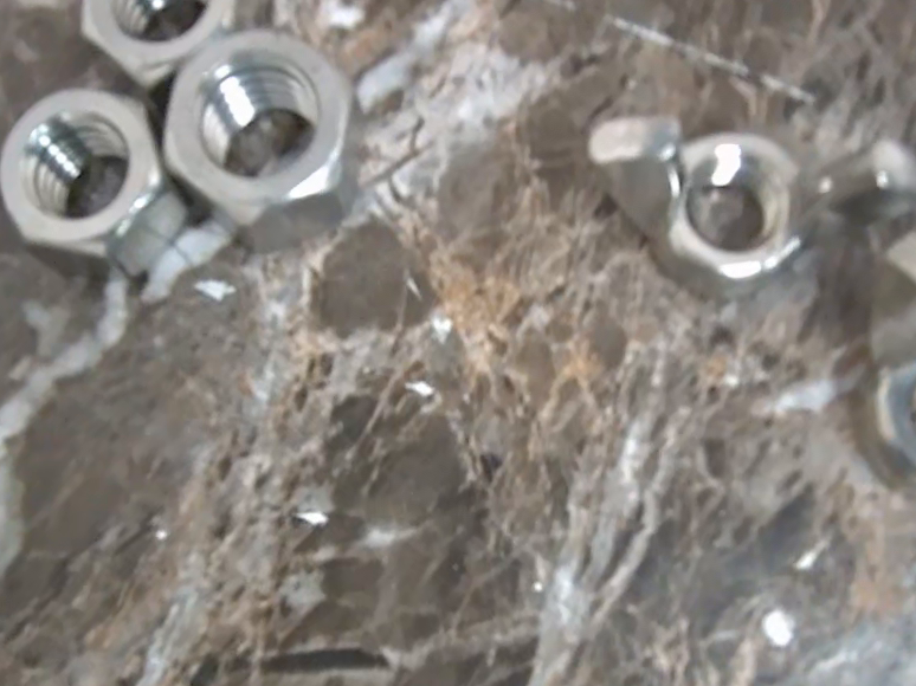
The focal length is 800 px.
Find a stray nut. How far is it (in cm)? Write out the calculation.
Position in the image: (243, 123)
Edges: (162, 142), (350, 139)
Span in the image = sqrt((350 - 162)^2 + (142 - 139)^2) = 188 px
Physical span ≈ 2.5 cm
Depth = focal length * physical span / span in the image = 800 * 2.5 / 188 = 10.6 cm
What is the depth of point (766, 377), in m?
0.109
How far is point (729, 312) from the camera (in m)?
0.110
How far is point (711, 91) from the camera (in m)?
0.115
